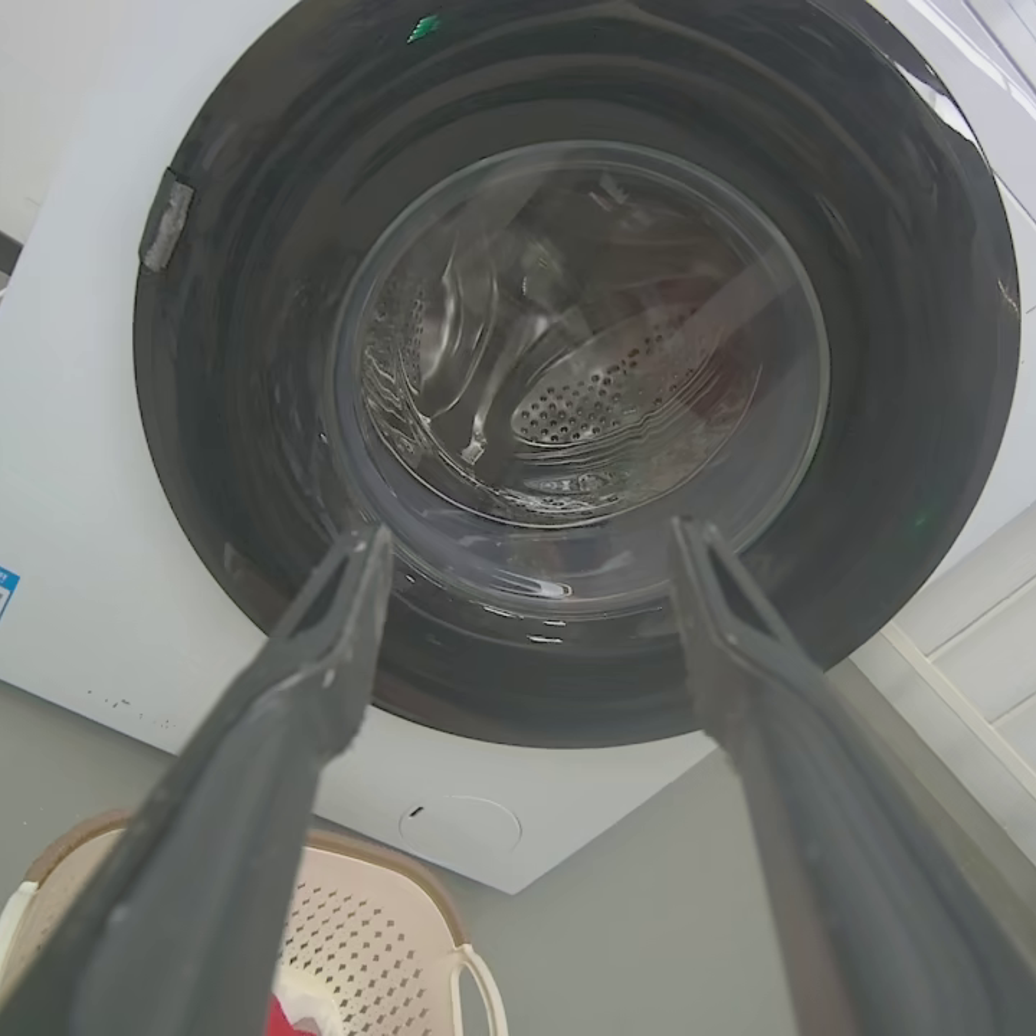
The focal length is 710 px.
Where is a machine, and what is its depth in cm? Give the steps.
Pixel: (518, 278)
Edges: (82, 126), (1008, 519)
Size in pixels = √((1008 - 82)² + (519 - 126)²) = 1006 px
Physical size ≈ 61.9 cm
Distance from the camera = focal length · physical size / size in pixels = 710 · 61.9 / 1006 = 43.7 cm
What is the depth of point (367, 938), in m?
0.541
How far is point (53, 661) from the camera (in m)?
0.541
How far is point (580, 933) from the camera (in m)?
0.777
